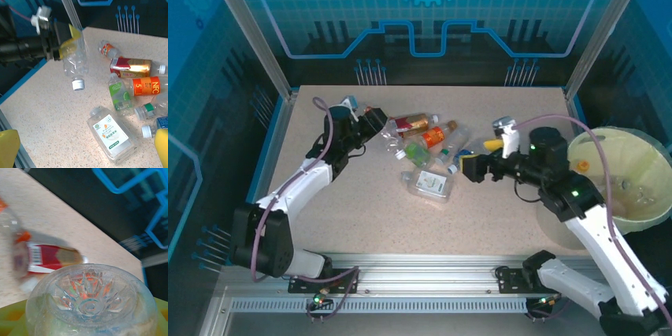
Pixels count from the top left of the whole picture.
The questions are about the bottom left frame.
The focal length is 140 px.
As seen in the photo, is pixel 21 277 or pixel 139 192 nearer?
pixel 21 277

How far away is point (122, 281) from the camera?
0.076m

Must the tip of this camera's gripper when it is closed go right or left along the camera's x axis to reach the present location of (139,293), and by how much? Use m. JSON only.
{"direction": "right", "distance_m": 0.024}

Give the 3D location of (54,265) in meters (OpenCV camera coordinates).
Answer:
(-0.058, 0.028, 0.276)

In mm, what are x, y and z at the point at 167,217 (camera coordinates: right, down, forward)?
(332, -139, 525)

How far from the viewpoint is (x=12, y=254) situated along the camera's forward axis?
0.284 m

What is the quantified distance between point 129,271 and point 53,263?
49.5cm

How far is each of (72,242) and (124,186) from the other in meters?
0.239

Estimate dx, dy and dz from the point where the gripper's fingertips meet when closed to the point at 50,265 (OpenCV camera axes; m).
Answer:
(-0.072, -0.007, 0.174)

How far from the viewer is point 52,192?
1.446 ft

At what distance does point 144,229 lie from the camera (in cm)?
59.2

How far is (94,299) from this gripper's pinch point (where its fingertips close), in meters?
0.024

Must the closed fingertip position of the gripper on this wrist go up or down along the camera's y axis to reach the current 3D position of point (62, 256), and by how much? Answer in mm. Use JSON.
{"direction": "up", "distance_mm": 25}

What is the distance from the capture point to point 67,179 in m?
0.400

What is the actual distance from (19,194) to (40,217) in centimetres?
7.1

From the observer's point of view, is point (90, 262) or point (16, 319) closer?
point (16, 319)

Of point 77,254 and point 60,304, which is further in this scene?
point 77,254

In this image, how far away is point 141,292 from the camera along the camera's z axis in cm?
7.0

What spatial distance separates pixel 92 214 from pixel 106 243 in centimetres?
14.4

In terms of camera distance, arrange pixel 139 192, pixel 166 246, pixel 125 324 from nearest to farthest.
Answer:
pixel 125 324, pixel 139 192, pixel 166 246

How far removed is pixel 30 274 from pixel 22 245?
2.18 inches

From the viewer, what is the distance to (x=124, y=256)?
67.9 cm

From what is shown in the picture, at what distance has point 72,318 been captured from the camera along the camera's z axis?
0.061m

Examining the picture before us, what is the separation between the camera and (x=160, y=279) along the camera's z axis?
0.768m

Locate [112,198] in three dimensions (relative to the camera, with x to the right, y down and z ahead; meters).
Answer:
(0.095, -0.182, 0.456)

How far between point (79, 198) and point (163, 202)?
0.965ft

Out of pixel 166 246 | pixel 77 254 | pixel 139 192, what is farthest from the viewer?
pixel 166 246
